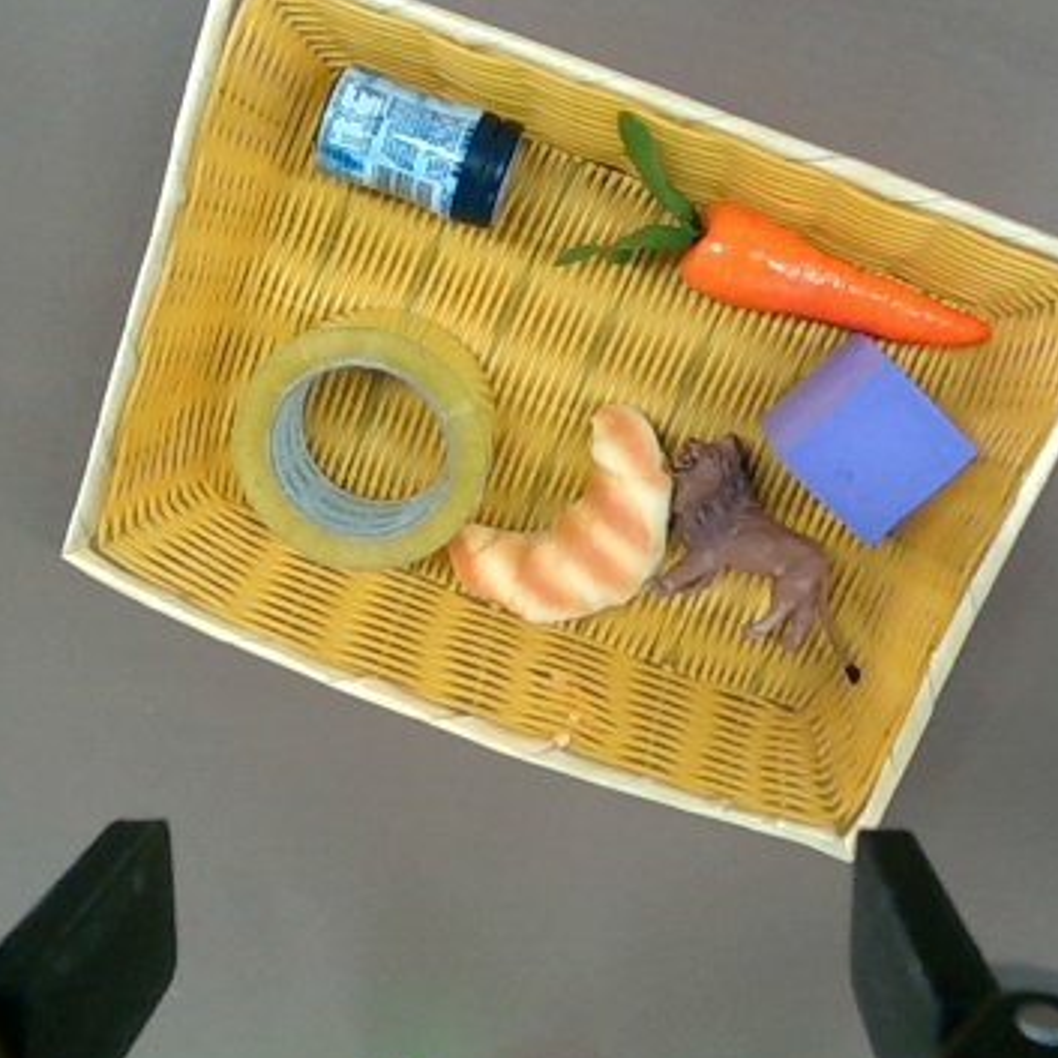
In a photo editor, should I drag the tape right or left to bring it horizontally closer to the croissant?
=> Right
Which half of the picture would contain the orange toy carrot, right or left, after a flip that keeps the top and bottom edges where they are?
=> Left
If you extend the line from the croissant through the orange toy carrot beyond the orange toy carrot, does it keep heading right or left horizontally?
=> Right
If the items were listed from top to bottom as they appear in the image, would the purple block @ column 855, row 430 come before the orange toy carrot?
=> No
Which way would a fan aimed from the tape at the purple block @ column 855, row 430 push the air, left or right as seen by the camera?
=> Right
